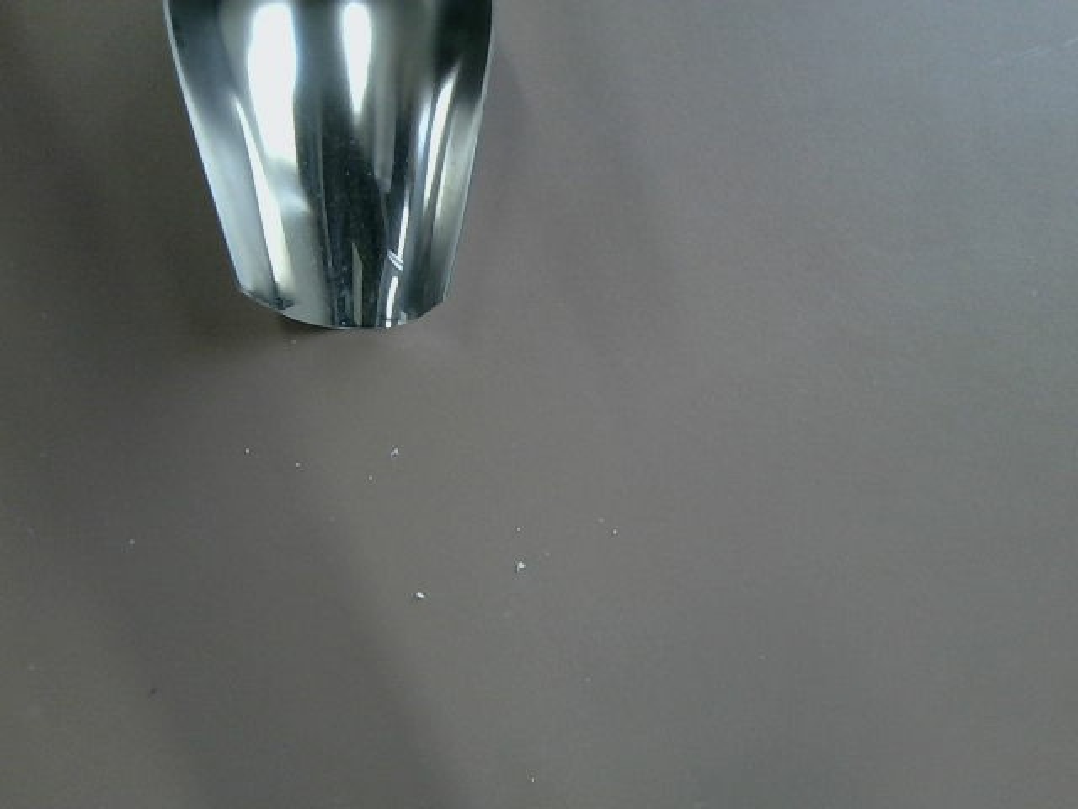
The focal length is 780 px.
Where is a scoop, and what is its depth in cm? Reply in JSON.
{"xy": [334, 110], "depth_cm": 24.5}
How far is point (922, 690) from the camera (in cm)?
31.2
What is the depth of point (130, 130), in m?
0.27
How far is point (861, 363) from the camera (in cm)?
29.3
